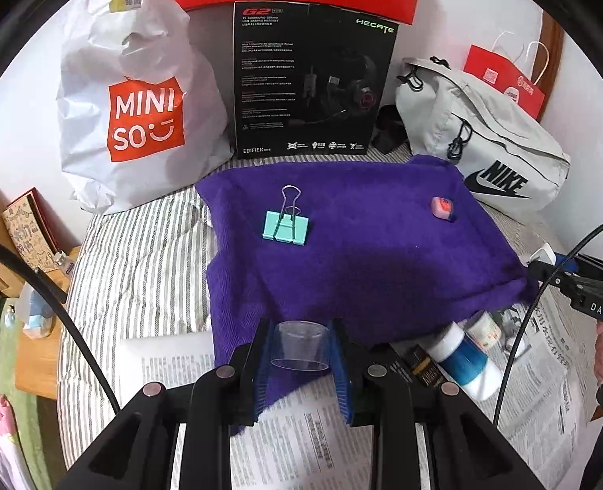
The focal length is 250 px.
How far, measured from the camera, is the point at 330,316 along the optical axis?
19.4 centimetres

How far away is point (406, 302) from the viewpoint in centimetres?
20.7

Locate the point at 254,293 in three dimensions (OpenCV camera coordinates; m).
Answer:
(-0.036, 0.037, 0.184)

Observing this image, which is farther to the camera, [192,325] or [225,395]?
[192,325]

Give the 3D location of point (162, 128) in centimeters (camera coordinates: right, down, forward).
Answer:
(-13.5, -11.7, 19.3)

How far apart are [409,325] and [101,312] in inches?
11.18

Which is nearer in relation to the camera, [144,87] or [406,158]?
[144,87]

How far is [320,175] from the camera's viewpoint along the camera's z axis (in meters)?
0.282

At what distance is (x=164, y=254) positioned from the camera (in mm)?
226

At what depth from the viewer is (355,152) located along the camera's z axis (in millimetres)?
375

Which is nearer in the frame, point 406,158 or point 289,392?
point 289,392

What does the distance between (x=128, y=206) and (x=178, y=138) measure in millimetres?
120

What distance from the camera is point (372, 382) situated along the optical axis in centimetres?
6.6

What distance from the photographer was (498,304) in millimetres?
196

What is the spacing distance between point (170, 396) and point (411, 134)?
1.485ft

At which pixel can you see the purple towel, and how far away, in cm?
[364, 257], 23.6 cm

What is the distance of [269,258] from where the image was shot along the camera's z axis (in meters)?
0.226

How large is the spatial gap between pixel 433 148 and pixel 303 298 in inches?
11.98

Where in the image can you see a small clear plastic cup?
[301, 345]

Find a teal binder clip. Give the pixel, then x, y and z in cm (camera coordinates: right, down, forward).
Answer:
(284, 227), at (-1.7, -1.7, 23.6)
